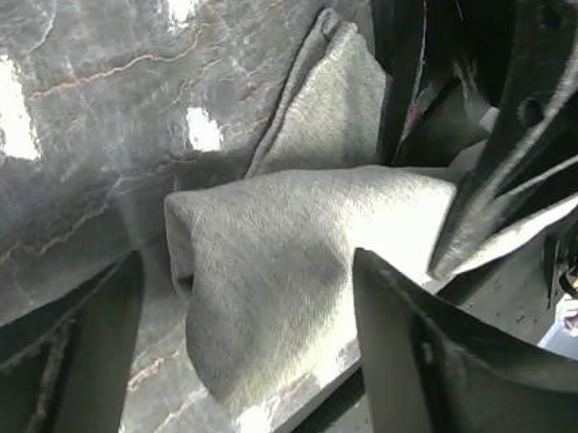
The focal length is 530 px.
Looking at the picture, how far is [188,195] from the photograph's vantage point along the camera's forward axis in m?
0.147

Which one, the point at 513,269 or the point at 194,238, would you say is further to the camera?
the point at 513,269

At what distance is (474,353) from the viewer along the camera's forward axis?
0.081 metres

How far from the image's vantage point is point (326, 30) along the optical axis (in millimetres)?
198

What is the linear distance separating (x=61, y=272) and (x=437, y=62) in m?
0.161

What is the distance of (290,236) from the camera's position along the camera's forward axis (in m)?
0.157

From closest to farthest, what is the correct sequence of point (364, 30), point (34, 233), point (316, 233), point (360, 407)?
point (34, 233), point (316, 233), point (364, 30), point (360, 407)

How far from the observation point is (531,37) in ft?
0.529

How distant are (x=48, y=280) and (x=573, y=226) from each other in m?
0.436

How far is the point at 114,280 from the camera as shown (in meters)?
0.118

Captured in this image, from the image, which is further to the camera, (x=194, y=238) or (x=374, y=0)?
(x=374, y=0)

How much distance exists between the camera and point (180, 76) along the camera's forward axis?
15.6 centimetres

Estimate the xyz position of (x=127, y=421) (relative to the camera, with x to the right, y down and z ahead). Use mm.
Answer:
(-52, 67, 170)

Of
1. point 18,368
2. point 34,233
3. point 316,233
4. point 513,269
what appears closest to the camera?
point 18,368

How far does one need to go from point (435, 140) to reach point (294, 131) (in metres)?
0.071

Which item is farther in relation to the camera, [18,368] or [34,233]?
[34,233]

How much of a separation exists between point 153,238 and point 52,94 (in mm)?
53

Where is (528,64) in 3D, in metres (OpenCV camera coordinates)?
(0.074, -0.047, 0.167)

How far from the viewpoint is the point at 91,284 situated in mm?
115

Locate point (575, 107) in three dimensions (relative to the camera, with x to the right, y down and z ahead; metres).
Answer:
(0.098, -0.037, 0.186)

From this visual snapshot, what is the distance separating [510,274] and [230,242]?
307 millimetres

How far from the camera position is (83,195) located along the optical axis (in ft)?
0.464

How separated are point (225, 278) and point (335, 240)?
40 millimetres
